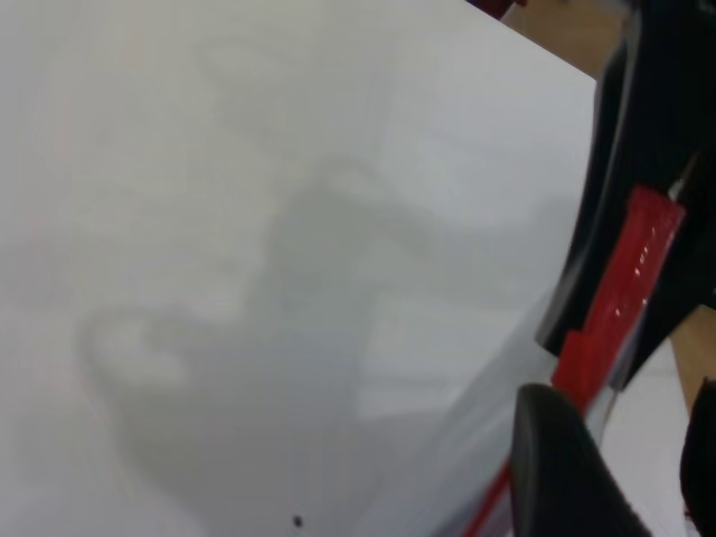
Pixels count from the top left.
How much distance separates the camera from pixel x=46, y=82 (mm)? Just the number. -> 374
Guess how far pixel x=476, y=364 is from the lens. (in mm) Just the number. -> 401
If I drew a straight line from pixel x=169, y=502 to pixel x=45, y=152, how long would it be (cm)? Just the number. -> 18.8
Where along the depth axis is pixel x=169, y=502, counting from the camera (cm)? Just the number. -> 28.0
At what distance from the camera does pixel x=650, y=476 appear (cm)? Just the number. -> 41.5
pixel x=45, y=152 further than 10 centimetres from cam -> yes
